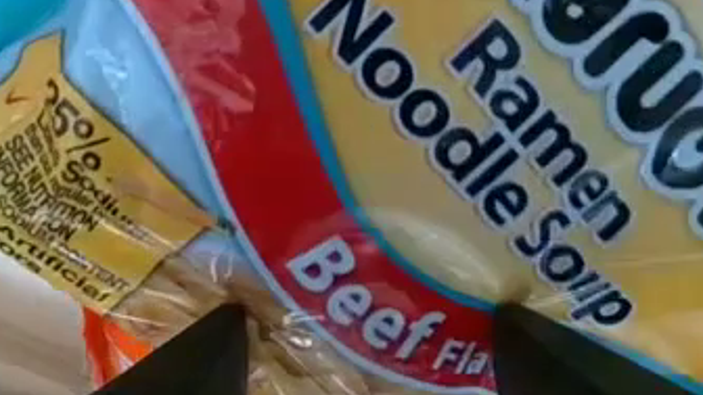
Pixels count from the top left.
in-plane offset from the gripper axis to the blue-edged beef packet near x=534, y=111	right by 1.8 centimetres; up by 3.8 centimetres
